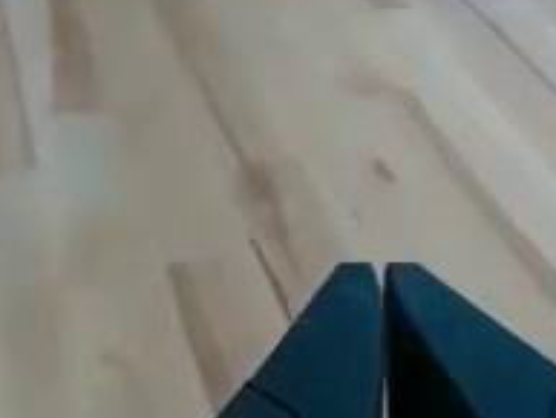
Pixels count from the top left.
Report the depth difference of the surface at <272, 50> with respect to the surface at <410, 183>. Spell it out. Nine centimetres.
What distance separates the surface at <445, 18> from the surface at <139, 194>? Spell it out. Twenty-eight centimetres.
Is the distance from the camera to the surface at <139, 194> smaller than the distance from the camera to the surface at <445, 18>? Yes.
The surface at <185, 122> is less than 100 centimetres from camera, true? Yes.
Distance of the surface at <208, 125> from the lens? Spell it out. Fifty-two centimetres.
Tell me the distance between the surface at <410, 183> and the surface at <185, 122>. Spell it out. Thirteen centimetres.
What is the distance between the camera and the surface at <263, 53>? Spell it out. Fifty-eight centimetres.
